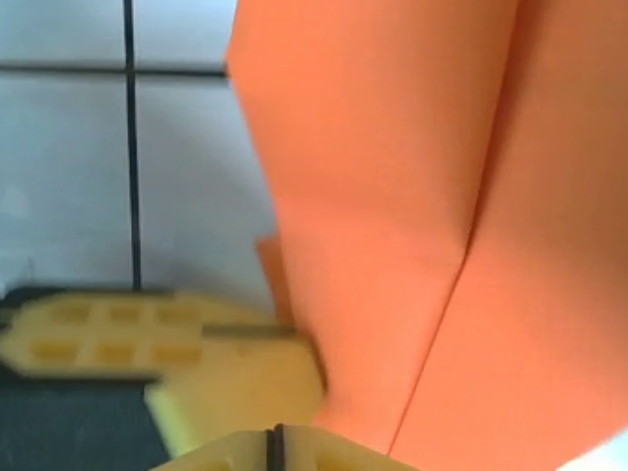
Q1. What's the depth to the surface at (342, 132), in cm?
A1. Somewhere near 13.4 cm.

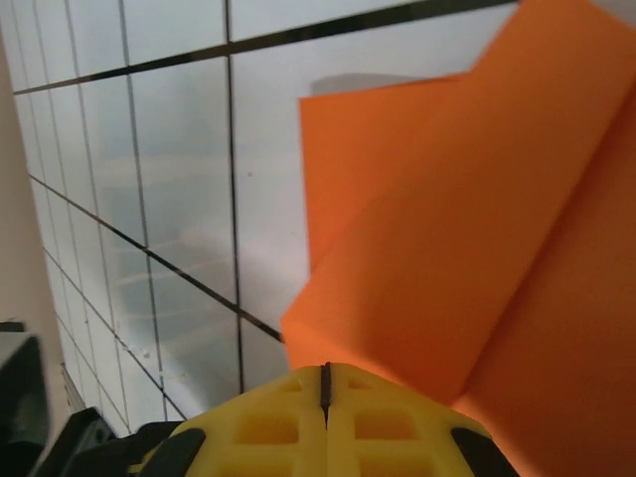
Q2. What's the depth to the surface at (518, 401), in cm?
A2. Somewhere near 7.9 cm.

